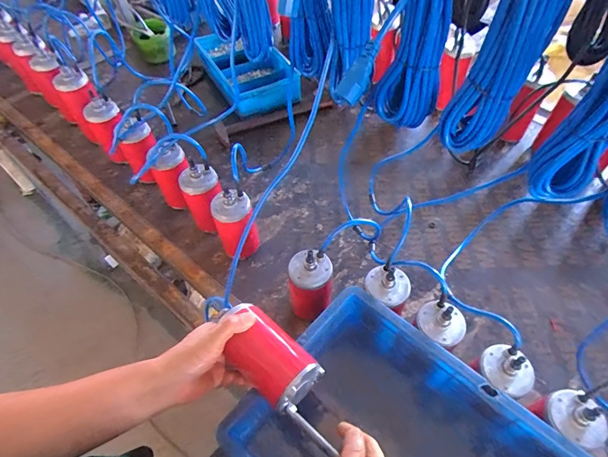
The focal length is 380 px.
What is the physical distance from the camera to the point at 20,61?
0.917 meters

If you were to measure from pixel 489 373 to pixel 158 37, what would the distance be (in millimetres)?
1225

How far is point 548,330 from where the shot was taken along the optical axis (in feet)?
2.243

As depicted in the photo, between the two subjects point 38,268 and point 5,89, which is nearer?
point 5,89

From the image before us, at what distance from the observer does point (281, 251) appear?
2.645ft

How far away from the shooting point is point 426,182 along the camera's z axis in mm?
906

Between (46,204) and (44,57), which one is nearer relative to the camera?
(44,57)

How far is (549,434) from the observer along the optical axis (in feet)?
1.505

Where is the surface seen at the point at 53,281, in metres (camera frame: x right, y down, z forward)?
(-1.105, 0.239, 1.683)

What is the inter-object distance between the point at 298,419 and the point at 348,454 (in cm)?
7.2

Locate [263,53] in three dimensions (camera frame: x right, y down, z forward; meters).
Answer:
(-0.070, -0.302, 0.673)

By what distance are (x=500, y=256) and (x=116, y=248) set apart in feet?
2.678

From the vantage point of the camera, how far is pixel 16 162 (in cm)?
107.2

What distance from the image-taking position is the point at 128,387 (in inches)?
16.63

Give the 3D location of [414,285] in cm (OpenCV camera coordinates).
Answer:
(22.3, 11.5, 74.6)

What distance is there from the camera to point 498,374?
506 millimetres

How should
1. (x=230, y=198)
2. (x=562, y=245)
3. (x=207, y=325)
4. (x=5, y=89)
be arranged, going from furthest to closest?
1. (x=5, y=89)
2. (x=562, y=245)
3. (x=230, y=198)
4. (x=207, y=325)

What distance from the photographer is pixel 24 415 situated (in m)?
0.379

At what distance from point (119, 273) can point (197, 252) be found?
40.91 inches

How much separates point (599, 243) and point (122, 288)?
1.672m

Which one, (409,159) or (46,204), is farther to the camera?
(46,204)

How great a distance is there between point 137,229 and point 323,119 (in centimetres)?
58.6

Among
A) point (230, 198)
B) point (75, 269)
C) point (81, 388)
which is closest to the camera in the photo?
point (81, 388)
